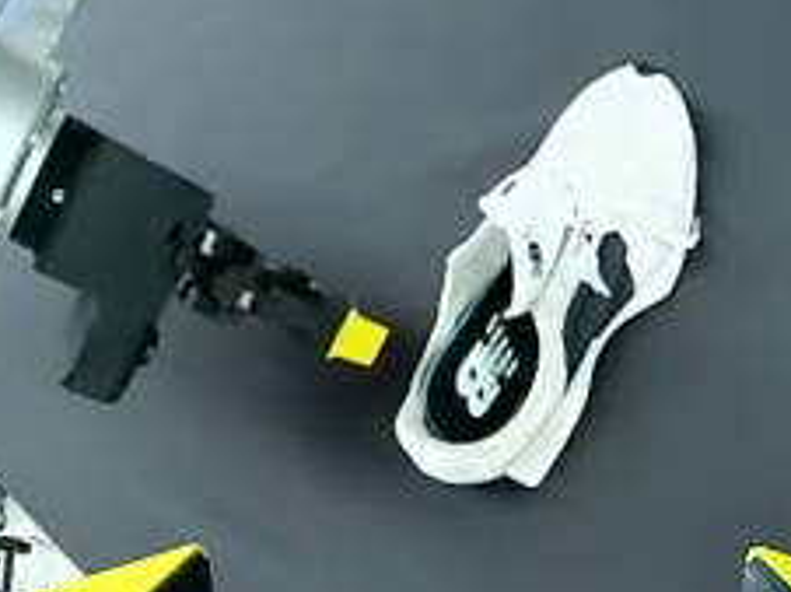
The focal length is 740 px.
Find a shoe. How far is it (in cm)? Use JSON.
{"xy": [586, 236], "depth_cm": 42.1}
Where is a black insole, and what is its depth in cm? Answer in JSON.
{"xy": [484, 369], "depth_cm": 44.3}
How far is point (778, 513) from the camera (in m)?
0.421
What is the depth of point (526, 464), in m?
0.455
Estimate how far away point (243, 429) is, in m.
0.577
